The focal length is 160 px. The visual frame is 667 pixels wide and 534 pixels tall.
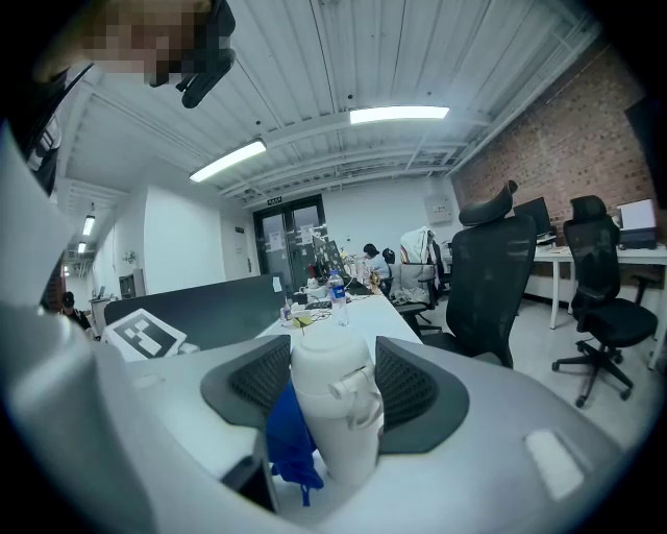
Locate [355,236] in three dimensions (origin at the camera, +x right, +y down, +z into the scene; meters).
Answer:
(0.516, -0.538, 3.440)

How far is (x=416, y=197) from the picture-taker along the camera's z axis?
3.149m

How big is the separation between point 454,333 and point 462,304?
185 mm

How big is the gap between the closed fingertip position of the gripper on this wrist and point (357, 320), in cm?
58.7

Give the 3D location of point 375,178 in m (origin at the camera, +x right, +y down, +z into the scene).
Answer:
(0.986, -1.864, 3.323)

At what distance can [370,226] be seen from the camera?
337.2 cm

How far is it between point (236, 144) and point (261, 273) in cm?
306.8

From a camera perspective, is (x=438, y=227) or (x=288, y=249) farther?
(x=288, y=249)

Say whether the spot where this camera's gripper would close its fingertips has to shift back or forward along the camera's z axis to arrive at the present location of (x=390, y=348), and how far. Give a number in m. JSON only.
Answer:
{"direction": "back", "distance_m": 0.026}

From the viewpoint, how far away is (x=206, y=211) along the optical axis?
7.784ft

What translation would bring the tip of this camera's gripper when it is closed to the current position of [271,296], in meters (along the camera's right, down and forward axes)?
(-0.292, 0.124, 0.635)

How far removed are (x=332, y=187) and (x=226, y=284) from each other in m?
3.555

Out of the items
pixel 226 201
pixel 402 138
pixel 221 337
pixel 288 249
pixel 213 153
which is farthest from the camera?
pixel 288 249

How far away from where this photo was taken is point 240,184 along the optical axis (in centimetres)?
256.4

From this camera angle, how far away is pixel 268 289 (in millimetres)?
724

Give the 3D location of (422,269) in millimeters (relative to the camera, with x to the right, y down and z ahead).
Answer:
(962, 95, 1562)

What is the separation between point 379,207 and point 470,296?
307.0cm

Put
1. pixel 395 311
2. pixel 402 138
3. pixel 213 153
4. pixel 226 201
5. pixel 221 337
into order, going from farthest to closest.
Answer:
pixel 226 201 → pixel 402 138 → pixel 213 153 → pixel 395 311 → pixel 221 337

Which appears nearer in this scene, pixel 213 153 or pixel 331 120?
pixel 331 120

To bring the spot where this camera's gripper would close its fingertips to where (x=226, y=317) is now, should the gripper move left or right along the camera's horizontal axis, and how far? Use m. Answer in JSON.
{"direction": "left", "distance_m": 0.341}

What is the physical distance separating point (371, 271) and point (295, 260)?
2985 mm

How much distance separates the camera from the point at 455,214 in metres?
2.897

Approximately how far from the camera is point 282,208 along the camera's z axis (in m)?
3.875

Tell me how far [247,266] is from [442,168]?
16.069 ft

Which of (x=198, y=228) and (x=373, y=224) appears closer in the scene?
(x=198, y=228)

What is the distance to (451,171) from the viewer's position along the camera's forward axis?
2620 millimetres

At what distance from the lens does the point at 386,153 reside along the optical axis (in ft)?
7.719
